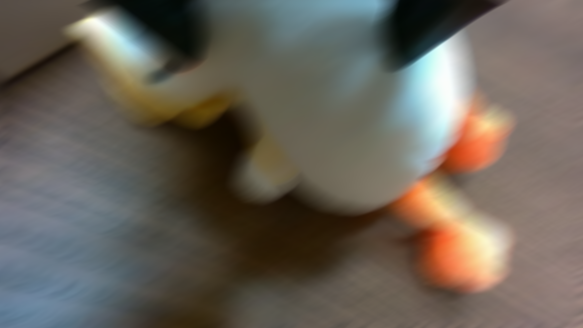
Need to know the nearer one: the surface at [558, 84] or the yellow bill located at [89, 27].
The yellow bill located at [89, 27]

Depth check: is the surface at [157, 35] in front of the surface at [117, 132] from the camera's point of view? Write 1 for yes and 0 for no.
1

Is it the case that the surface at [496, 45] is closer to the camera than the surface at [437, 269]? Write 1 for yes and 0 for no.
0

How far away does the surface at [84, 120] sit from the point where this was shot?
Roughly 12.0 cm

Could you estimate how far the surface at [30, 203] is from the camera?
Roughly 10.1 cm

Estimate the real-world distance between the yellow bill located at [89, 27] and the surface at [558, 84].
Roughly 32.5 cm

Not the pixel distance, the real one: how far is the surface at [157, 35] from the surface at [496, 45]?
Roughly 27.7 cm

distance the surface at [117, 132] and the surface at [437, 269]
Roughly 14.4 cm

